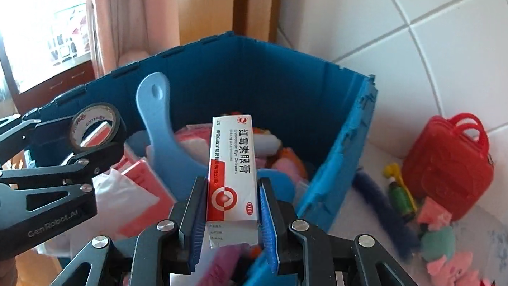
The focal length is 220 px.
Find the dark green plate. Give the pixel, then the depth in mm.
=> The camera can't see the dark green plate from here.
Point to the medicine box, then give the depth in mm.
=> <233, 167>, 117mm
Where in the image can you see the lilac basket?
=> I can't answer that: there isn't a lilac basket in the photo.
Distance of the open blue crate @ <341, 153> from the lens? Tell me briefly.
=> The open blue crate @ <341, 153> is at a depth of 214mm.
